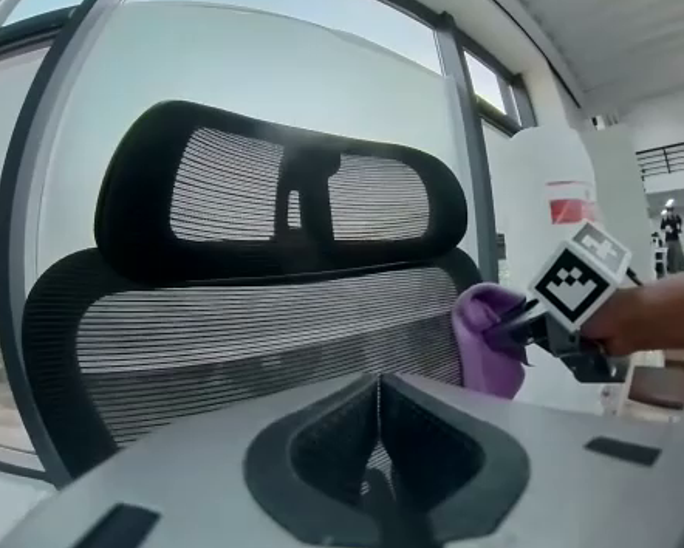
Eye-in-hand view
<question>distance from camera to the point at (324,302)? I need it in cm.</question>
<answer>About 24.8 cm.</answer>
<question>dist the purple cloth at (488,369) to the point at (316,325)? I need it in cm.</question>
<answer>About 24.9 cm.</answer>
<question>Do you think the point at (235,250) or the purple cloth at (488,369) is closer to the camera?</question>
<answer>The point at (235,250).</answer>
<question>how far between the point at (222,180) and the point at (324,302)
I need it in cm.</question>
<answer>About 15.6 cm.</answer>
<question>I want to know how far the point at (316,325) is from the camera. I need it in cm.</question>
<answer>About 24.1 cm.</answer>
<question>Which lies at a shorter distance from the camera: the point at (540,203) or the point at (296,163)?</question>
<answer>The point at (296,163).</answer>
